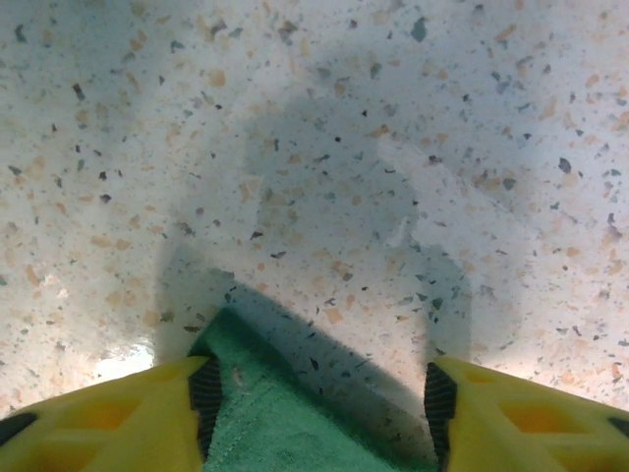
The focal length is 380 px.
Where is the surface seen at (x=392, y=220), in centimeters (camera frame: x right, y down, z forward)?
(1.8, -0.3, 8.8)

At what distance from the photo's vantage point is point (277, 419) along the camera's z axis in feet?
0.306

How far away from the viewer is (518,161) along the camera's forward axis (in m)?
0.085

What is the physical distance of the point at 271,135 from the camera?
0.084 metres

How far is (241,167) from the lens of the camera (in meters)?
0.085

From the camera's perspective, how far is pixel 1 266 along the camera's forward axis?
0.089 meters

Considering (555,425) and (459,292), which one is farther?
(459,292)

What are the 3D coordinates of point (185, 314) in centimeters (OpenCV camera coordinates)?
(-3.1, 1.9, 9.2)

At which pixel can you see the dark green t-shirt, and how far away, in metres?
(284, 434), 0.094 metres

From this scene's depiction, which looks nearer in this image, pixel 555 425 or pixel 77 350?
pixel 555 425

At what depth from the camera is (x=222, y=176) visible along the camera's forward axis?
0.280ft

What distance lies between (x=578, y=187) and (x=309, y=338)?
0.072 meters

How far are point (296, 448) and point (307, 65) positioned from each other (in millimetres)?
91

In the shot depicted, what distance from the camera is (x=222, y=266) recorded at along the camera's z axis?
0.090m

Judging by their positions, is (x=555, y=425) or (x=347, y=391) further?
(x=347, y=391)

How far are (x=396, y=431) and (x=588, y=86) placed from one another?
0.093 m

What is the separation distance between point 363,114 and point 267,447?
8.4 centimetres

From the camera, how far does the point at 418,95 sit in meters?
0.082
